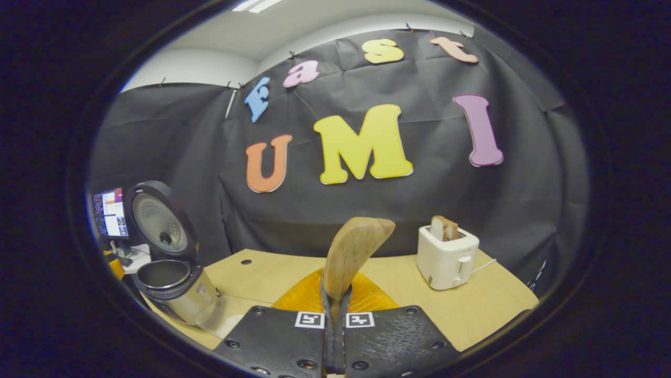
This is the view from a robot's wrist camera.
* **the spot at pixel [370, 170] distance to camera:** 0.58m
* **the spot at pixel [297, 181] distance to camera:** 0.71m
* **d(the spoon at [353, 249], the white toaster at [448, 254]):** 0.36m
